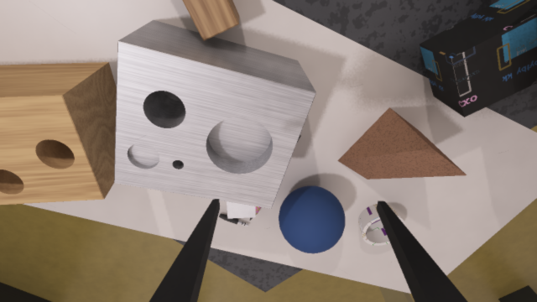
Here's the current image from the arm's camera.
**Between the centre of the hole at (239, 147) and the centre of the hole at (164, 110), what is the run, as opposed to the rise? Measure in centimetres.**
5.4 centimeters

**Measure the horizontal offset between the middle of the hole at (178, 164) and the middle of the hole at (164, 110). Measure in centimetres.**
4.1 centimeters

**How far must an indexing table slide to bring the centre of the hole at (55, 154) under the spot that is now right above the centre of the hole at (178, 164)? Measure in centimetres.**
8.1 centimeters

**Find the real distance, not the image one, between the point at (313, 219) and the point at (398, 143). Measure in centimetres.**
9.9 centimeters

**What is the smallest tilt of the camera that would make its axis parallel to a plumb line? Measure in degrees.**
32°

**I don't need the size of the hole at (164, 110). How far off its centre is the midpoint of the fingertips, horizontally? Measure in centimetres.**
7.4 centimeters

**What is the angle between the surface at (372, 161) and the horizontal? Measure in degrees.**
46°

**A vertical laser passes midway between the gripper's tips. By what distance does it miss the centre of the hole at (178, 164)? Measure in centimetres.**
7.6 centimeters

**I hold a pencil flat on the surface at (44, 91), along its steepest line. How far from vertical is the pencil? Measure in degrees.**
0°

